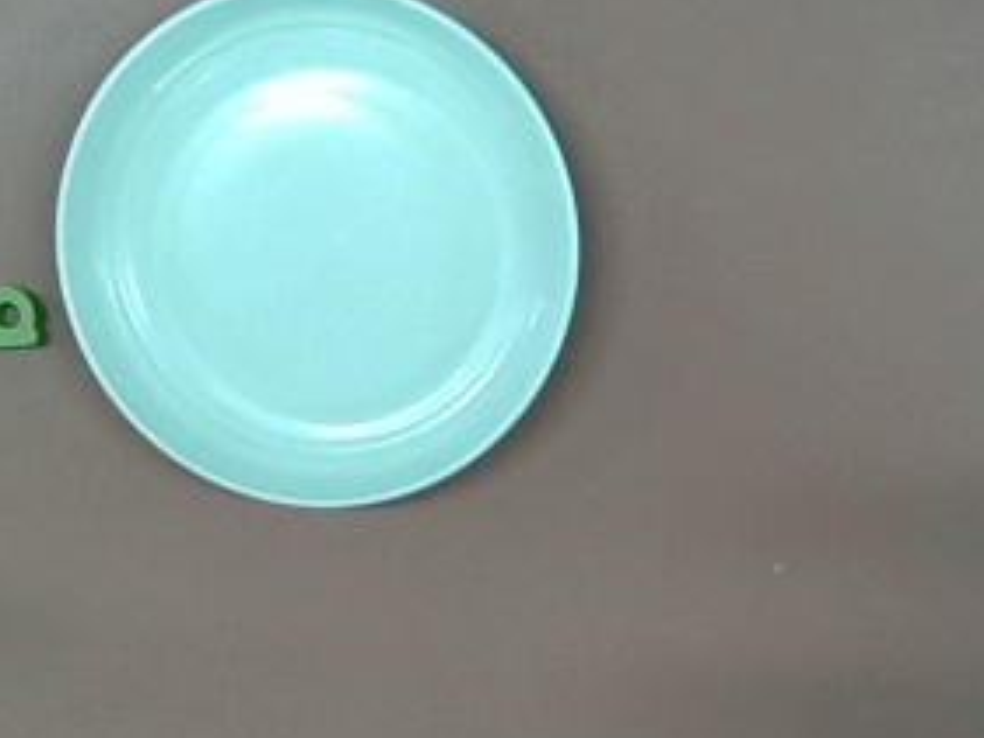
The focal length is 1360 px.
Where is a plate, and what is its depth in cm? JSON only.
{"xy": [320, 222], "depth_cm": 53.3}
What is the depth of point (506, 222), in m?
0.526
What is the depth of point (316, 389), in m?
0.548
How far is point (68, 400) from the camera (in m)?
0.557
